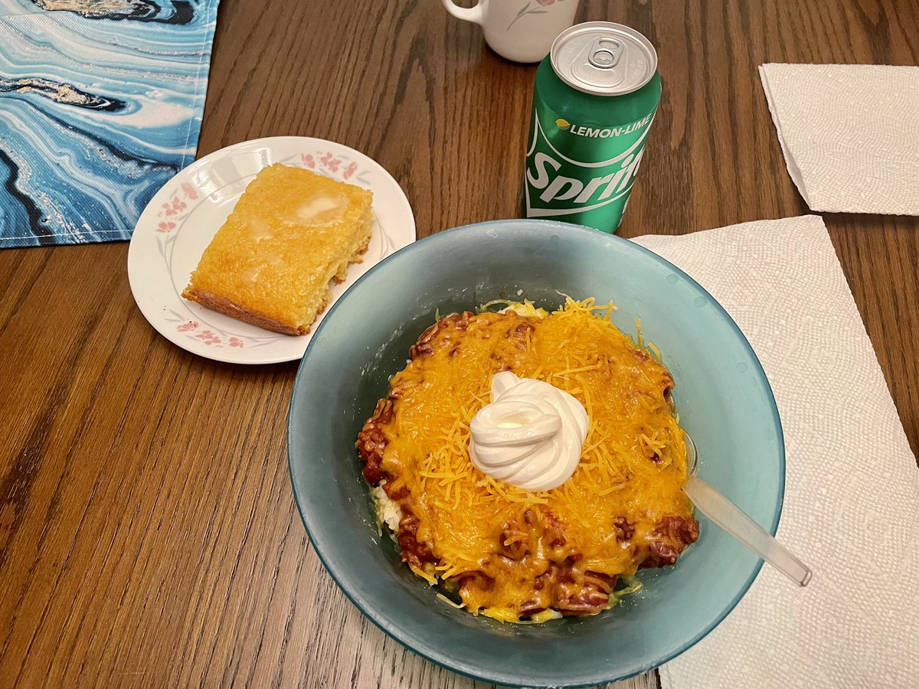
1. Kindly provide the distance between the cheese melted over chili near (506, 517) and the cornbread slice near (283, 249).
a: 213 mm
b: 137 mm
a
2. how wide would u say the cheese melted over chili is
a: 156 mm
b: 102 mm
a
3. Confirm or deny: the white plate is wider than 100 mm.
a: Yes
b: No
a
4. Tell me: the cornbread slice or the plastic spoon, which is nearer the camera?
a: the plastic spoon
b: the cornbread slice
a
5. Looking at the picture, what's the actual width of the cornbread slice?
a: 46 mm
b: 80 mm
b
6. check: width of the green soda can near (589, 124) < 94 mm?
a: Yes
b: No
a
